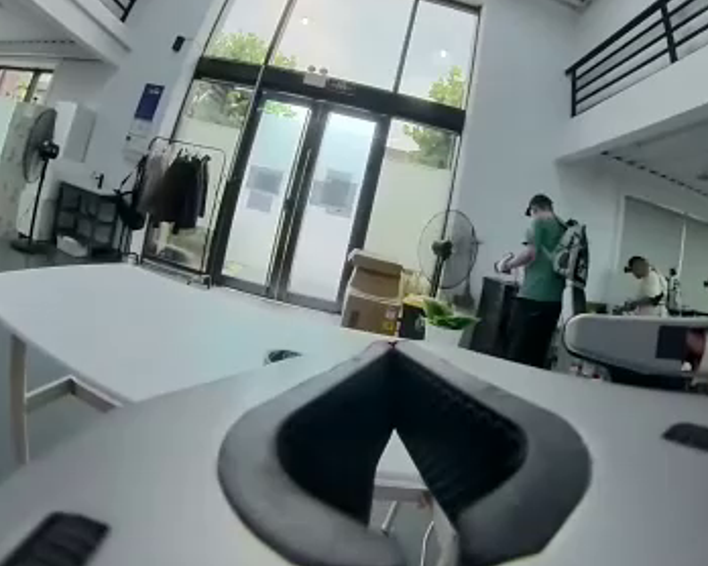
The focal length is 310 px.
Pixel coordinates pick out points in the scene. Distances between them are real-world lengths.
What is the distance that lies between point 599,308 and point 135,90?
624.5cm

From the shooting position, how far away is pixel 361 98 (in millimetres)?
3108

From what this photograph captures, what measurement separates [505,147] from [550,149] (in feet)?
2.003

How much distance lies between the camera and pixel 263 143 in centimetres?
328.1

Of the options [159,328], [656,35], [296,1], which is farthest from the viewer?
[296,1]

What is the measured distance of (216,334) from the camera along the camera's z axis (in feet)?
2.348

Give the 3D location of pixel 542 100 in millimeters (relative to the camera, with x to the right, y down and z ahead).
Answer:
(2275, -2094, 2827)

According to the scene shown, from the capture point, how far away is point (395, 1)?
289.3cm

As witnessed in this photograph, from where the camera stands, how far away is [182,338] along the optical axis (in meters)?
0.651

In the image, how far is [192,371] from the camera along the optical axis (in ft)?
1.799

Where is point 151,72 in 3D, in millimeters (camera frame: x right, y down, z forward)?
(-2573, -2349, 2843)

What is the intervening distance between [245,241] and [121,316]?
2996 millimetres

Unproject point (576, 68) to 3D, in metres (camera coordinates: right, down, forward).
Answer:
(2.744, -2.489, 2.549)

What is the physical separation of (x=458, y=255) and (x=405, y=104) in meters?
1.856

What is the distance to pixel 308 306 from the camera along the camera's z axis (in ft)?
11.772

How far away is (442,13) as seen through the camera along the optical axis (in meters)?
2.901

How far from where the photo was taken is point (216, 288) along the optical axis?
350.0cm

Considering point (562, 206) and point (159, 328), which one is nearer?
point (159, 328)

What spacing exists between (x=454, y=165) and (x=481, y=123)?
0.587m

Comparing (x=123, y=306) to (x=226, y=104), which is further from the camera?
(x=226, y=104)

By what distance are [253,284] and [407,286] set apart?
5.726 ft

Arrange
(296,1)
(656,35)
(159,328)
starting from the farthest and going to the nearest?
(296,1) > (656,35) > (159,328)

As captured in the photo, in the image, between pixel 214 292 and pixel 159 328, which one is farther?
pixel 214 292
